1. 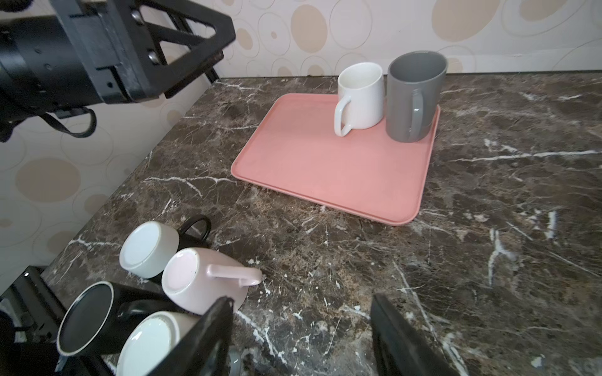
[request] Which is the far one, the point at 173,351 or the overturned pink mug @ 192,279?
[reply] overturned pink mug @ 192,279
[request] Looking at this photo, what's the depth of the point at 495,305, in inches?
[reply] 9.3
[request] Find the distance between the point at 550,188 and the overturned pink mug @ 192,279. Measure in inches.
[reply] 18.8
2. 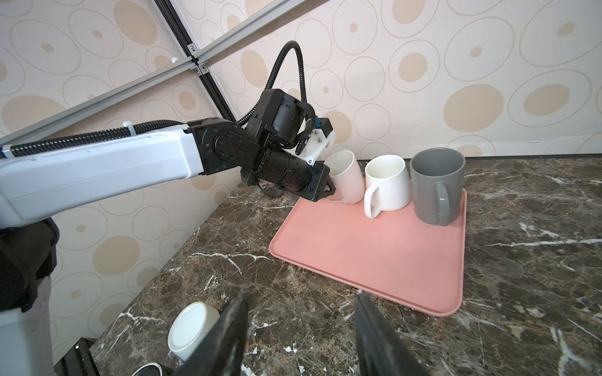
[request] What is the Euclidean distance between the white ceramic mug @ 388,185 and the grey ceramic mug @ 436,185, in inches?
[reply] 3.7
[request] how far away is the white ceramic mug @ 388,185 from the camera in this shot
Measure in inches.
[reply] 16.6
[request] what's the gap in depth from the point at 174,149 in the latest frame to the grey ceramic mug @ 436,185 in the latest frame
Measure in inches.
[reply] 4.0
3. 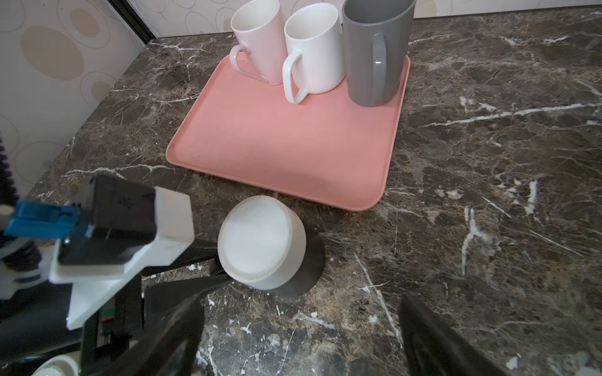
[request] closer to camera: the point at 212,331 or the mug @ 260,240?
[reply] mug @ 260,240
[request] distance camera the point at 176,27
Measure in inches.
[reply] 24.3
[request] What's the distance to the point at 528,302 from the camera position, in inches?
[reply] 7.5
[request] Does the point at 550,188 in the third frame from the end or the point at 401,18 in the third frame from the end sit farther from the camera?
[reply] point at 401,18 in the third frame from the end
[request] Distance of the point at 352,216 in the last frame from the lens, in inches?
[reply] 10.4
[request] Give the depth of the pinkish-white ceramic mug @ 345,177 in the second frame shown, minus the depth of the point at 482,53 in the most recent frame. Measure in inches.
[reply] 6.1
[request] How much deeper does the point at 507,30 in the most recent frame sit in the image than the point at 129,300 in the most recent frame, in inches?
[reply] 7.1
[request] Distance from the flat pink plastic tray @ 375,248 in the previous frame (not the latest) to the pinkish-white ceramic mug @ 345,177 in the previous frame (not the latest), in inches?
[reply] 5.9
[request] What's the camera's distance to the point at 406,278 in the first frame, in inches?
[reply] 10.9
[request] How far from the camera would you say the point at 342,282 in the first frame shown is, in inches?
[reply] 11.6
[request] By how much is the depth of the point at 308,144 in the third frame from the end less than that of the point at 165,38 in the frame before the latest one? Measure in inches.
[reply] 8.7
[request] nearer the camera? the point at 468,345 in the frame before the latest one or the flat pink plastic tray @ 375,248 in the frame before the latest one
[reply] point at 468,345 in the frame before the latest one
